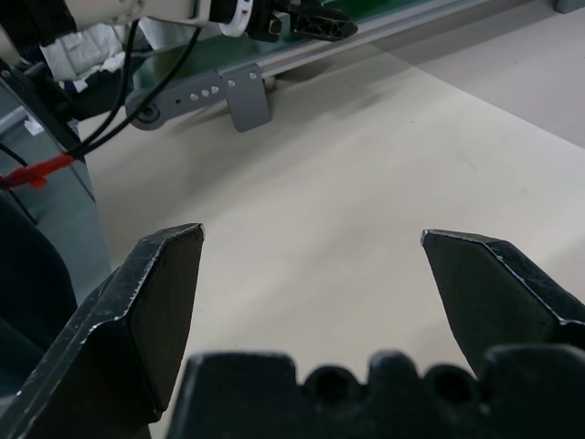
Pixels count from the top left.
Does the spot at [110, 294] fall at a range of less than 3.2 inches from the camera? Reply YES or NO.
YES
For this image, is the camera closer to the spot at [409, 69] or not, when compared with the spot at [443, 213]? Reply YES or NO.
NO
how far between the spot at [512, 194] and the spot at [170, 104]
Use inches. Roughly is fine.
11
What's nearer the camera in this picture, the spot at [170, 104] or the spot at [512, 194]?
spot at [512, 194]
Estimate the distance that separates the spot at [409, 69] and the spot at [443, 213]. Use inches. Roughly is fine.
9
